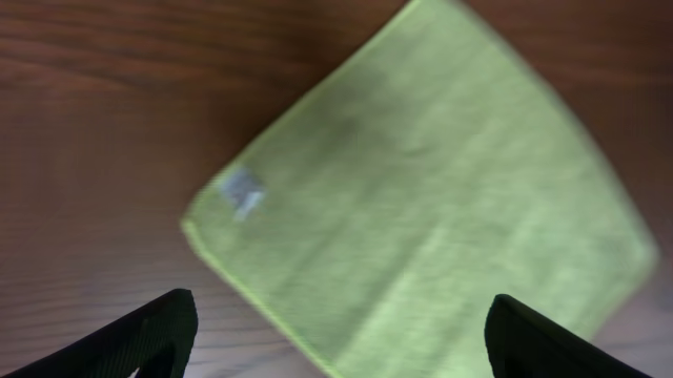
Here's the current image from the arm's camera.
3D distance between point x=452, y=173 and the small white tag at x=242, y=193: 16 cm
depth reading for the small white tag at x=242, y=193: 23 cm
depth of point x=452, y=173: 27 cm
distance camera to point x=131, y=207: 21 cm
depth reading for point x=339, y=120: 25 cm
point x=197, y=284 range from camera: 22 cm
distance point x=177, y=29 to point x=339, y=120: 13 cm
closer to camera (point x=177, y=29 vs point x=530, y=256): Point x=177, y=29
